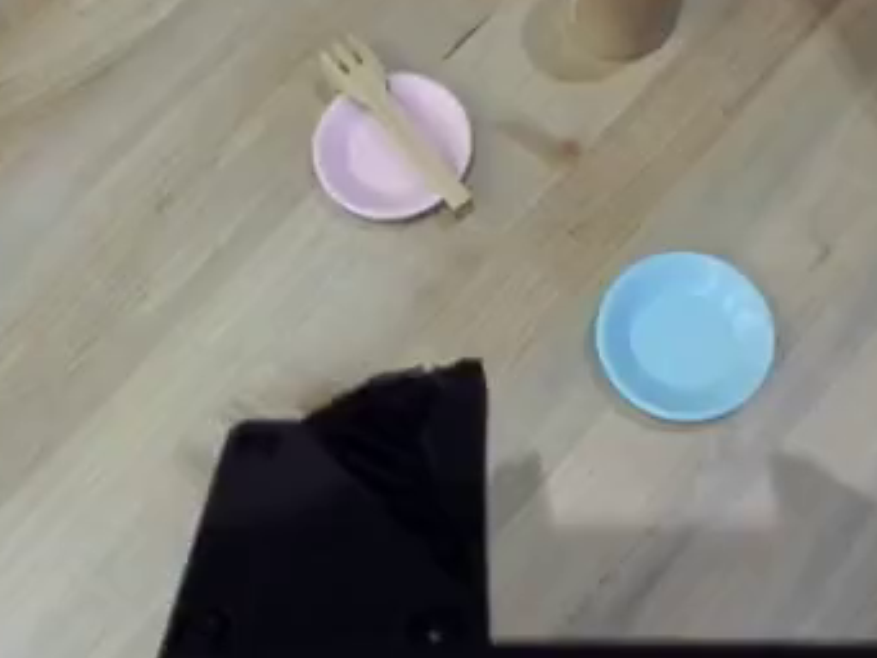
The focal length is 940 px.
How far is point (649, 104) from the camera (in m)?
0.468
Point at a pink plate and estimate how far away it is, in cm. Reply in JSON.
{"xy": [369, 178], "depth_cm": 46.6}
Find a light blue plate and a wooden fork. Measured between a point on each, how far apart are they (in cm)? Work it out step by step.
Light blue plate: at (682, 327), depth ≈ 42.9 cm
Wooden fork: at (356, 73), depth ≈ 46.6 cm
Difference in the image plane ≈ 20.0 cm
Depth difference = 46.6 - 42.9 = 3.7 cm
Total distance = √(difference in the image plane² + depth difference²) = √(20.0² + 3.7²) = 20.3 cm
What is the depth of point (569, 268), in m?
0.446
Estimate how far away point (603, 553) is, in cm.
40.6
